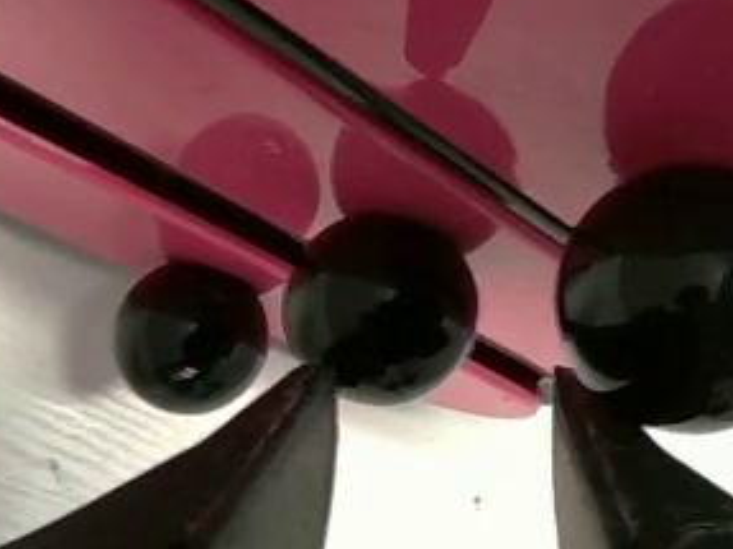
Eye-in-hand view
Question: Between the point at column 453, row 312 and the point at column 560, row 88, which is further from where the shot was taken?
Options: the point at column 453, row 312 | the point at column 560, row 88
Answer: the point at column 453, row 312

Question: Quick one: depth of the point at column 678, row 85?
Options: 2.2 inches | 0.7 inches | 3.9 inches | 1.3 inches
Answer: 3.9 inches

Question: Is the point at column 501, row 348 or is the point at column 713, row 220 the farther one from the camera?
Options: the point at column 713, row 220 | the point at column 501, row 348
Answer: the point at column 501, row 348

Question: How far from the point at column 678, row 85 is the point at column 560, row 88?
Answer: 0.5 inches

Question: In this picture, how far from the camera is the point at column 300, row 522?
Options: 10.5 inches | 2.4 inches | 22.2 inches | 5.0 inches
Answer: 5.0 inches

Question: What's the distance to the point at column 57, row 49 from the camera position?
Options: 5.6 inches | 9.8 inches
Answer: 5.6 inches

